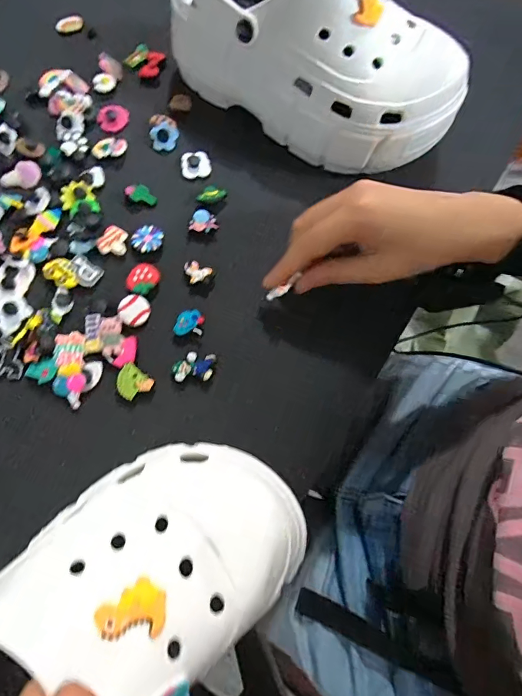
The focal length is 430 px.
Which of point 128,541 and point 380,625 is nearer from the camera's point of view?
point 128,541

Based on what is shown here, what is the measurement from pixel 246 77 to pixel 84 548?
14.36 inches

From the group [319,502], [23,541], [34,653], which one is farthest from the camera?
[319,502]

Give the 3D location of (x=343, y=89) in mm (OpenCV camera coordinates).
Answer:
(59, -191, 323)

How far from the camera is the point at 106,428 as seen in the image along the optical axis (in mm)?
300

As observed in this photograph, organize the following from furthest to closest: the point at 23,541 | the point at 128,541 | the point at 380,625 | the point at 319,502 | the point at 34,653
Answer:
the point at 319,502, the point at 380,625, the point at 23,541, the point at 128,541, the point at 34,653

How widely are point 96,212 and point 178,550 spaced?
27.2 centimetres

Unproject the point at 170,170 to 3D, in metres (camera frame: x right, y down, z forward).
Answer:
(-0.082, -0.157, 0.368)

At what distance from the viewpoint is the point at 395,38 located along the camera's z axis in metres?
0.32

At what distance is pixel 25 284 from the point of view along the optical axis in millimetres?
320

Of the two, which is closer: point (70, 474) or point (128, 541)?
point (128, 541)

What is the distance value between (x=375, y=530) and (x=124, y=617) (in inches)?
12.11

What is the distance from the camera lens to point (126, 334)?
318 mm

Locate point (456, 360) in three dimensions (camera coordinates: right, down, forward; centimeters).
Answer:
(21.7, 1.5, 51.3)

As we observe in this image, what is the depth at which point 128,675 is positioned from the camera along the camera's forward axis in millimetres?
175

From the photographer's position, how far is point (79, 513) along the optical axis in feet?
0.72

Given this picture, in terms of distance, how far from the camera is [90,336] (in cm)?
31.1

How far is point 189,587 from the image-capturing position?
7.91 inches

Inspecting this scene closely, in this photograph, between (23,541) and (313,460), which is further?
(313,460)

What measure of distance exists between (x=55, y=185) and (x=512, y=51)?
130.5cm

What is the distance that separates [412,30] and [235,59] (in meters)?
0.13

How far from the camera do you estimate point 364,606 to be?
403 millimetres

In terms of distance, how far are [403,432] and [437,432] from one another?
39 mm
